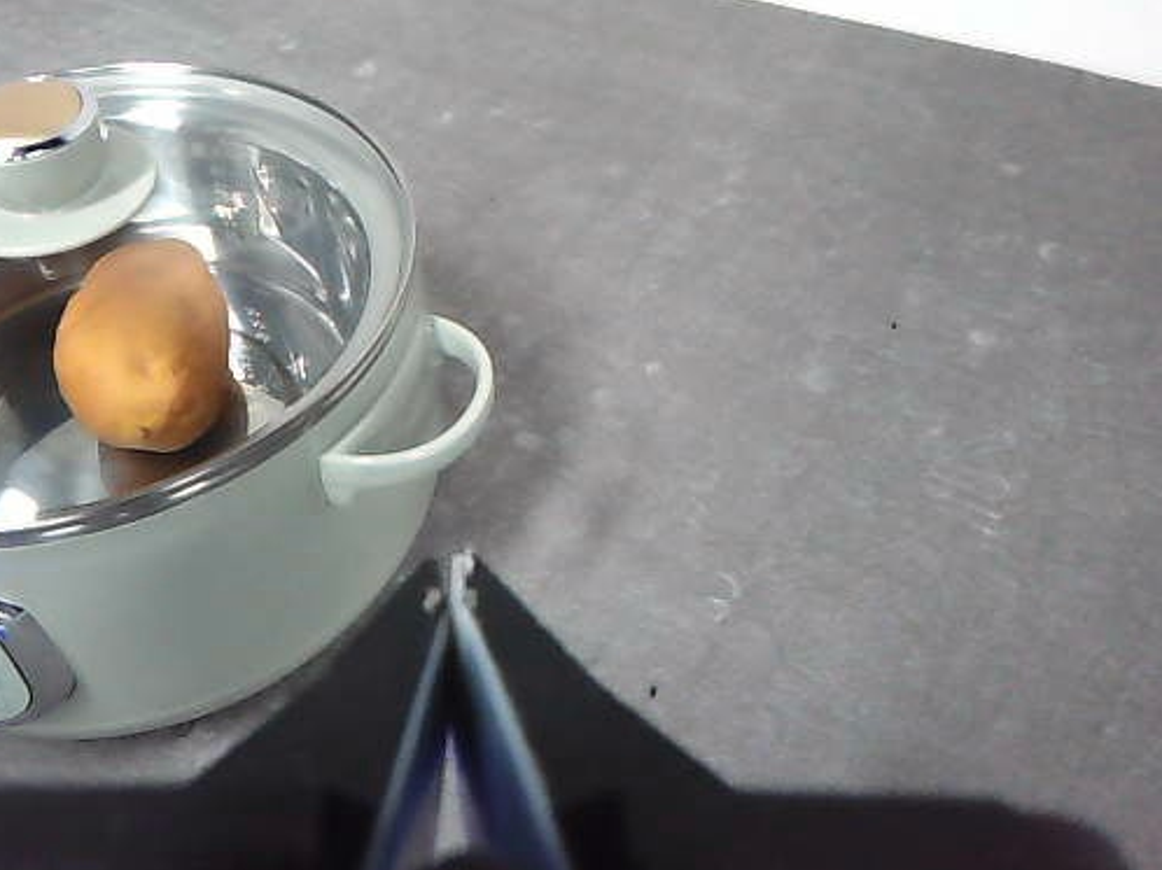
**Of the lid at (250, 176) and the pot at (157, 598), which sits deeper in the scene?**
Seen from the camera, of the lid at (250, 176) and the pot at (157, 598) the further one is the lid.

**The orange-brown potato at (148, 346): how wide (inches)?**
To fit around the orange-brown potato at (148, 346), the fingers should spread 2.5 in.

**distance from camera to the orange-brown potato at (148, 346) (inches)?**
In camera coordinates, the orange-brown potato at (148, 346) has a depth of 15.0 in.

